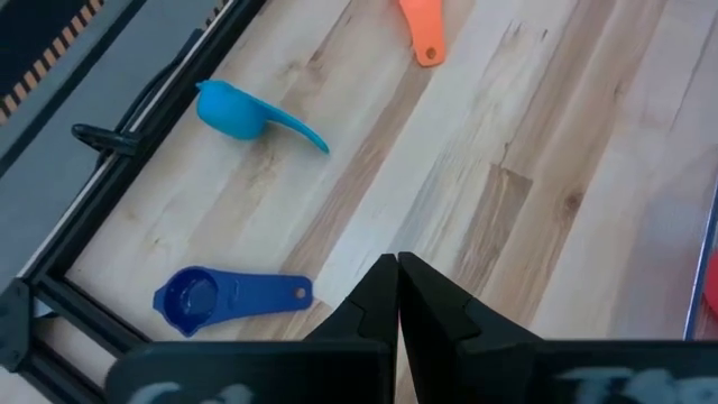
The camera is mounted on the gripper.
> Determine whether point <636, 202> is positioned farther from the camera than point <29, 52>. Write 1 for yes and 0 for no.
0
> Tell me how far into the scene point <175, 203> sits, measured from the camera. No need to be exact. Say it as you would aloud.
Fourteen inches.
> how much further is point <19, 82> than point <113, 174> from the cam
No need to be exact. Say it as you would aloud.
Forty-nine inches.
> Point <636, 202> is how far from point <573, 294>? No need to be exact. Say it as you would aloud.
Four inches.
